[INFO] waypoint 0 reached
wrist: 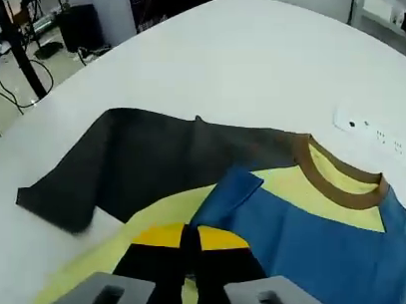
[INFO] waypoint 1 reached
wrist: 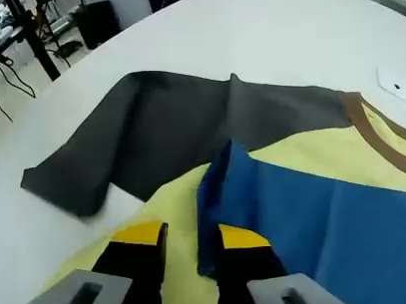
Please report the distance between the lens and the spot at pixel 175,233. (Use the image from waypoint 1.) 13 centimeters
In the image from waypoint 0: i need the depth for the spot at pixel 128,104 28 centimeters
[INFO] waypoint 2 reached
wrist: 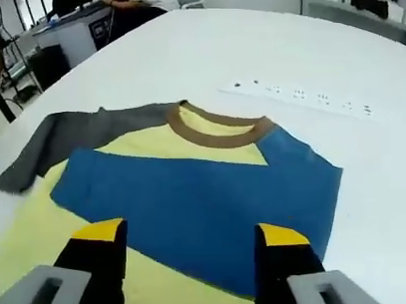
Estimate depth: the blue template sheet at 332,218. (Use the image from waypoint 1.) 12 centimeters
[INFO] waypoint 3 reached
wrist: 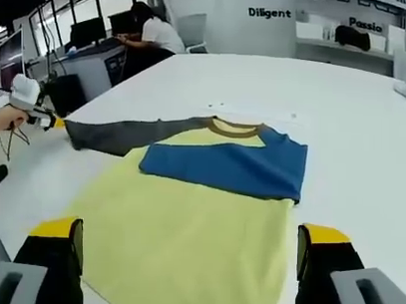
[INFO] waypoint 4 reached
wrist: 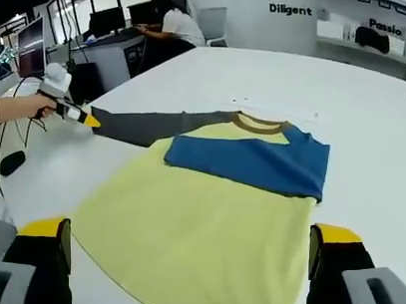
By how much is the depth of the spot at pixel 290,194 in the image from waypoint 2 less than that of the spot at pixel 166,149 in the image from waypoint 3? 24 centimeters
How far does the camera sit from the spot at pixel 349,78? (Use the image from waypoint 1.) 20 centimeters
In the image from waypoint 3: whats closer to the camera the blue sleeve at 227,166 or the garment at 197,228 the garment
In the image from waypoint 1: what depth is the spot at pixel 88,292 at 5 centimeters
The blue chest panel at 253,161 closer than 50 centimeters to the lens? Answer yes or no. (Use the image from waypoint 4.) yes
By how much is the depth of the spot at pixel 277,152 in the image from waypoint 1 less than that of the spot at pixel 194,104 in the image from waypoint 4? 41 centimeters
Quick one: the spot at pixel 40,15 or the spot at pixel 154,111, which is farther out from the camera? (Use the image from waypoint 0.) the spot at pixel 40,15
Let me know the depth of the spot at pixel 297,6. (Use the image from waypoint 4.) 185 centimeters
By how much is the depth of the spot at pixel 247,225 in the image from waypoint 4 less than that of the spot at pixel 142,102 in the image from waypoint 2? 5 centimeters
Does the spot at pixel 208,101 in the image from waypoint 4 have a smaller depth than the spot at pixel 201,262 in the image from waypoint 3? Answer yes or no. no
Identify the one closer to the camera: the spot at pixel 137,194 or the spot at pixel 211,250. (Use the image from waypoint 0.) the spot at pixel 211,250
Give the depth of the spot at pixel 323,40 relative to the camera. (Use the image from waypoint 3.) 152 centimeters
